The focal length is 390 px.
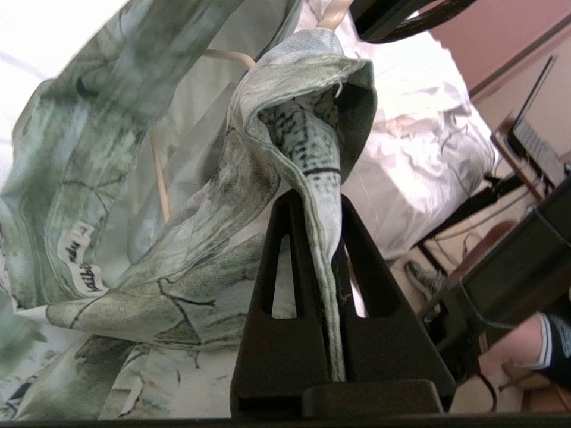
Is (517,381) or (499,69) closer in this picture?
(517,381)

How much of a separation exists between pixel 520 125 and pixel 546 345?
2.149ft

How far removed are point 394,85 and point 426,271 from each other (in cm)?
101.5

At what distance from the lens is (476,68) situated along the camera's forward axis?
238.0 cm

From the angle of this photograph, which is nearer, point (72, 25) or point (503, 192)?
point (72, 25)

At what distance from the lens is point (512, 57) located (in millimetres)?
2336

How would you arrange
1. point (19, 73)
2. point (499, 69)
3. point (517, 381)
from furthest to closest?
point (499, 69) > point (517, 381) > point (19, 73)

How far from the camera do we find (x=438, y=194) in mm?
1097

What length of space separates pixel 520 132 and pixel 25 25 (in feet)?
4.108

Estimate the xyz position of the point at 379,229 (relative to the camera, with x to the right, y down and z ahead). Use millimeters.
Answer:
(265, 46, 1101)

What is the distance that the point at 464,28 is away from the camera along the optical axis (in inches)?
87.40

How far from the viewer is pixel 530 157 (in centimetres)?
112.9

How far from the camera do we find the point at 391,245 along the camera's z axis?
1138 millimetres

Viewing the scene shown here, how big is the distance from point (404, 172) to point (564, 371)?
2.397 ft

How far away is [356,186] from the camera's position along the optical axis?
1083 millimetres

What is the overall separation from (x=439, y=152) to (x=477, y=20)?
4.866ft

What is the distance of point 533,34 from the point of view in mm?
2242

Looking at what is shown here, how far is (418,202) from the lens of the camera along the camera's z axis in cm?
104.6

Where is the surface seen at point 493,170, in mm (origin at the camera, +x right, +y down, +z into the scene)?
(750, -157, 1409)

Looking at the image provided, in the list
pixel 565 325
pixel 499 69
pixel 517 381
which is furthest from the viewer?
pixel 499 69

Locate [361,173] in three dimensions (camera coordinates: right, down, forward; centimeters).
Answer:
(20.6, -10.9, 106.2)

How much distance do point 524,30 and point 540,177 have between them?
1.619m
